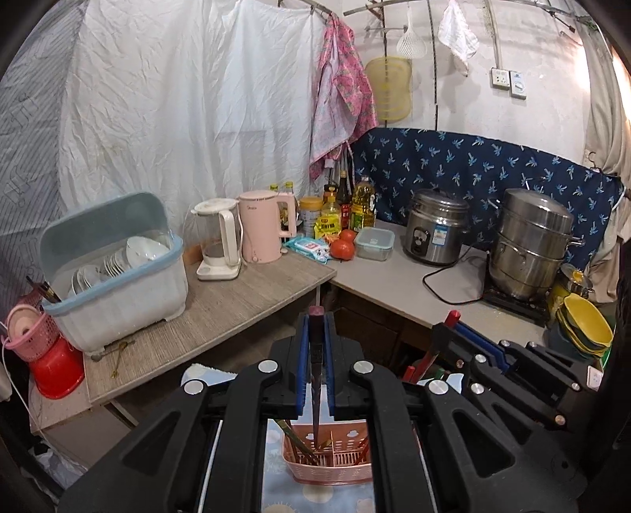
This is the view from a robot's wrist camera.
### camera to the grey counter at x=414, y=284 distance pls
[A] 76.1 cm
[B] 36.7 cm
[A]

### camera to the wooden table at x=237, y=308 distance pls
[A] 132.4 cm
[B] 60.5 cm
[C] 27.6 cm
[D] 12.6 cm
[B]

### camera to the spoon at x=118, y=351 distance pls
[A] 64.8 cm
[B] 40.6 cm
[B]

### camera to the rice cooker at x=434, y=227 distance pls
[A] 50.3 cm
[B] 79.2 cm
[B]

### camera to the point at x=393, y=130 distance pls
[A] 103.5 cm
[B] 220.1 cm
[A]

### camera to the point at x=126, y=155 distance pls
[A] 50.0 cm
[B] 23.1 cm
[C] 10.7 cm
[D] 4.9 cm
[A]

